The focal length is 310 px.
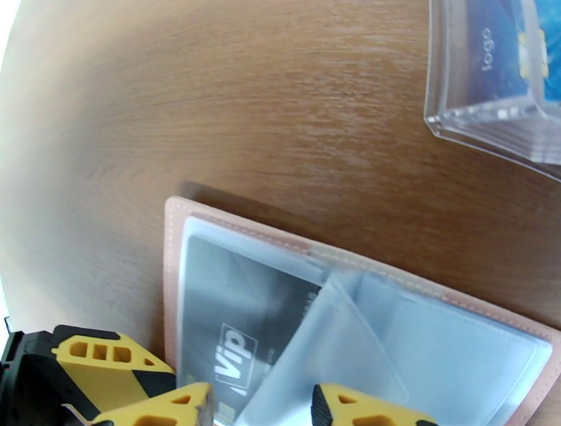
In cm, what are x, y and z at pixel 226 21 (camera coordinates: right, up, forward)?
(-2.0, 7.5, 10.2)

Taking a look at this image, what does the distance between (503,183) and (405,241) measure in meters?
0.036

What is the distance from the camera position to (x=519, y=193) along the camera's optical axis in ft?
0.223

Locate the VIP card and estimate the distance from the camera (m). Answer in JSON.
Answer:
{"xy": [239, 314], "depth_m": 0.108}

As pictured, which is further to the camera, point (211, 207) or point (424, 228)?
point (211, 207)

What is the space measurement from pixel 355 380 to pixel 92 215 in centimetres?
16.1

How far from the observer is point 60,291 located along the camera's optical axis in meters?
0.202

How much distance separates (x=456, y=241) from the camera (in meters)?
0.079

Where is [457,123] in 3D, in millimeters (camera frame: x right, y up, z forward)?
(50, 26, 74)

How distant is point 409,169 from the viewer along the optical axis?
8.3 centimetres

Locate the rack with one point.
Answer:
(501, 77)

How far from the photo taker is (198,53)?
0.110 metres

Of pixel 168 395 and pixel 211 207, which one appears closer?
pixel 168 395

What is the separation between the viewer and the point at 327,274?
0.094 m

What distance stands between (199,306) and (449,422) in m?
0.108

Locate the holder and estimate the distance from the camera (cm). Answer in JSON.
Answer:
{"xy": [174, 284], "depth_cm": 12.8}

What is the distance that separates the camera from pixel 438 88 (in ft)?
0.246

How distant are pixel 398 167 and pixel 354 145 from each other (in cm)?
1.5

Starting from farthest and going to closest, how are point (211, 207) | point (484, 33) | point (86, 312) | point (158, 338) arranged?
point (86, 312) → point (158, 338) → point (211, 207) → point (484, 33)

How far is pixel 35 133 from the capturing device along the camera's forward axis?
0.198m

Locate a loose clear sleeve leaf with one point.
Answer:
(338, 336)
